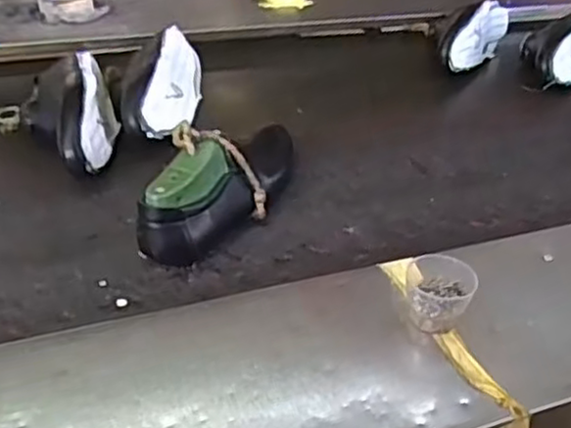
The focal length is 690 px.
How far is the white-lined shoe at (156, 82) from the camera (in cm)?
95.3
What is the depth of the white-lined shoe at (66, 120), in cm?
88.5
